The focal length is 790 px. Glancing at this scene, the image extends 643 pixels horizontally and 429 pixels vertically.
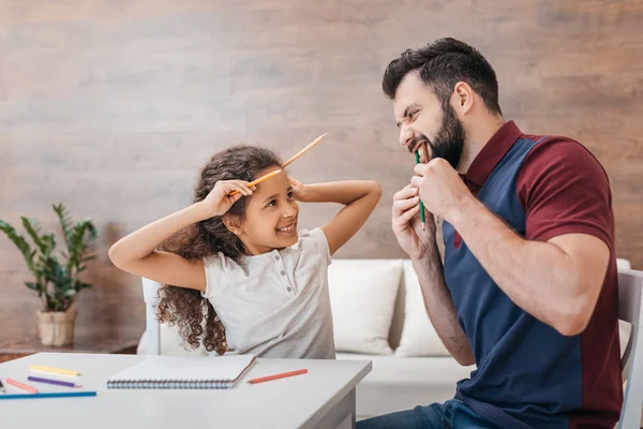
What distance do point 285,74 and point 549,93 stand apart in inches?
49.7

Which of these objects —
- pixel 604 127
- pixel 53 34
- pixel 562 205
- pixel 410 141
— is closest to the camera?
pixel 562 205

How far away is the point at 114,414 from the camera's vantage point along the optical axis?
1.23 metres

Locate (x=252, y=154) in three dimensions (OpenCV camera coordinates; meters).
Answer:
(-0.19, -0.16, 2.12)

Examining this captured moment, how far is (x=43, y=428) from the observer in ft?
3.79

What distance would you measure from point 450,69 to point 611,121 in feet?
6.95

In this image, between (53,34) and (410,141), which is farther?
(53,34)

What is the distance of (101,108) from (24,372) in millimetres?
2765

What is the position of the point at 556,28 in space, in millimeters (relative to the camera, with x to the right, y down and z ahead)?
(1070, -846, 3596)

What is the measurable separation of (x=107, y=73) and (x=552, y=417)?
131 inches

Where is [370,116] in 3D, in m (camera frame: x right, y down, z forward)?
(0.23, -0.47, 3.80)

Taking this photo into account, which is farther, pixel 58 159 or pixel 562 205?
pixel 58 159

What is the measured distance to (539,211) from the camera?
1367 millimetres

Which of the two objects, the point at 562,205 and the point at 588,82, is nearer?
the point at 562,205

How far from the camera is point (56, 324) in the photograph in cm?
392

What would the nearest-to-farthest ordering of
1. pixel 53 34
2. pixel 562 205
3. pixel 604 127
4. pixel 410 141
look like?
pixel 562 205 → pixel 410 141 → pixel 604 127 → pixel 53 34

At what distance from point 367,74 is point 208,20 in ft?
2.85

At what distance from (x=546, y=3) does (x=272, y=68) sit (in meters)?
1.33

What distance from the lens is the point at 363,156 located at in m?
3.82

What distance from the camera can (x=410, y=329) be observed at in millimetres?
3242

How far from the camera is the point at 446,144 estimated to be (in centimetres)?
168

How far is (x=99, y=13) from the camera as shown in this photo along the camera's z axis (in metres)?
4.12

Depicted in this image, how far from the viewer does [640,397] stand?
1.39 metres
